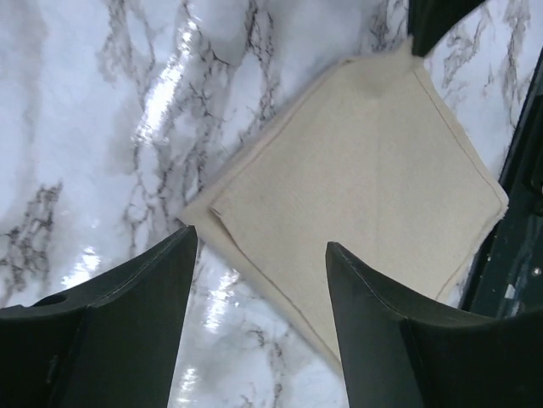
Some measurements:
How far is the surface at (517, 17) from where the picture was taken in m?
0.361
From where the camera stands, is the napkin at (364, 187) or the surface at (482, 170) closer?
napkin at (364, 187)
The surface at (517, 17) to the napkin at (364, 187), how far in m?
0.275
